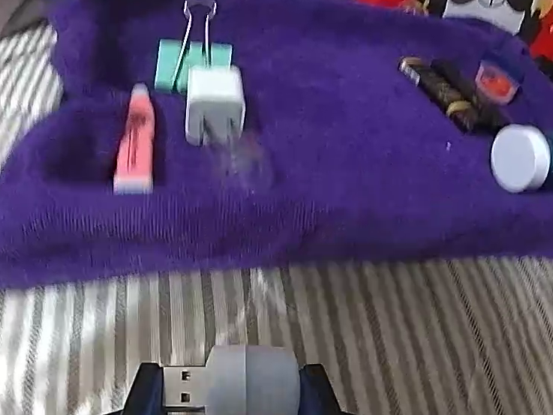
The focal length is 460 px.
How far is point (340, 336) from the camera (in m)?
0.167
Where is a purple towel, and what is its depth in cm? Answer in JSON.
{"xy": [313, 196], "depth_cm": 15.7}
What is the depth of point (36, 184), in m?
0.145
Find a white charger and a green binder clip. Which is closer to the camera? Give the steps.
White charger: pixel (211, 103), depth ≈ 20.0 cm
Green binder clip: pixel (190, 58), depth ≈ 23.6 cm
Compare the depths: 20.0 < 23.6
Answer: white charger
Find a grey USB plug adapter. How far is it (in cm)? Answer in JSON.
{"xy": [248, 390], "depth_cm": 10.5}
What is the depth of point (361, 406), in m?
0.149
